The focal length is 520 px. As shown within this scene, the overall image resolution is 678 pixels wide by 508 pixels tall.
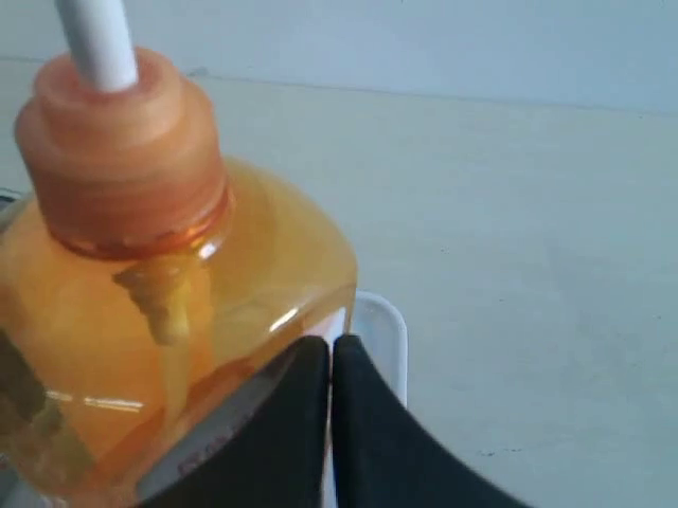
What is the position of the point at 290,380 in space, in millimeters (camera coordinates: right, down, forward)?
(-8, 26, 93)

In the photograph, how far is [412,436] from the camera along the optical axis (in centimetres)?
7.7

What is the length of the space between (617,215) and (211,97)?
1.327 feet

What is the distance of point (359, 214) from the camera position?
0.44m

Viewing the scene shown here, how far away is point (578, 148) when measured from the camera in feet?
1.73

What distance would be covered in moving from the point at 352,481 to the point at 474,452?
0.26 metres

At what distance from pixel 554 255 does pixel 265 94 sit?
0.33 meters

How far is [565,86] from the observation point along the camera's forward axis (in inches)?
21.83

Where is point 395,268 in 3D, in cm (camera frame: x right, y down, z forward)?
(4.4, 2.7, 39.6)

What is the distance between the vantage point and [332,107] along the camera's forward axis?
1.806 ft

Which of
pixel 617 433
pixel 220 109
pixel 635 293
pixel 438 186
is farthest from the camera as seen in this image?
pixel 220 109

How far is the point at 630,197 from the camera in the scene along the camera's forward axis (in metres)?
0.48

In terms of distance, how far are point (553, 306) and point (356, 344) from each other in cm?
31.0

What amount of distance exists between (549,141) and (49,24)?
1.686 feet

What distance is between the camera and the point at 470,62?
540mm

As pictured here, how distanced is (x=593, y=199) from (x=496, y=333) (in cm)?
19.2

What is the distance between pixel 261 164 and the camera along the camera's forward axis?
475mm

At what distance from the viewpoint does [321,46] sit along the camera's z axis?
53.1 cm

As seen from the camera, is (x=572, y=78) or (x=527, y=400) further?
(x=572, y=78)

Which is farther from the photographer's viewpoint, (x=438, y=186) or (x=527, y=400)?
(x=438, y=186)

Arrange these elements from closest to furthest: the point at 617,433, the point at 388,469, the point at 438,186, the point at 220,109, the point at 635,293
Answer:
1. the point at 388,469
2. the point at 617,433
3. the point at 635,293
4. the point at 438,186
5. the point at 220,109

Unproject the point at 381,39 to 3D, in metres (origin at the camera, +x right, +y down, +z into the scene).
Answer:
(0.044, -0.193, 0.524)

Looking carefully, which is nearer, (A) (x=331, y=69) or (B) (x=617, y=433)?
(B) (x=617, y=433)
